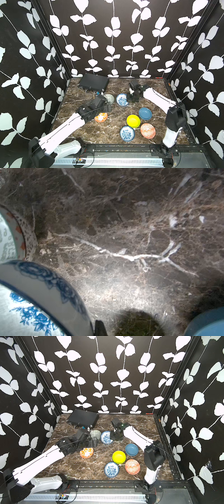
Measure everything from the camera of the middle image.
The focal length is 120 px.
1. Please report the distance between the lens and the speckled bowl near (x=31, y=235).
0.172 m.
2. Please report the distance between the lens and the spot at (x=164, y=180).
0.172 m.
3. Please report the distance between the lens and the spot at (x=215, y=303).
0.194 m.
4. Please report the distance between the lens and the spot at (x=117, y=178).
0.178 m.
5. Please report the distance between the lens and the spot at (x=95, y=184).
0.184 m.
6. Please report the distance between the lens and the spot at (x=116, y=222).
0.190 m.
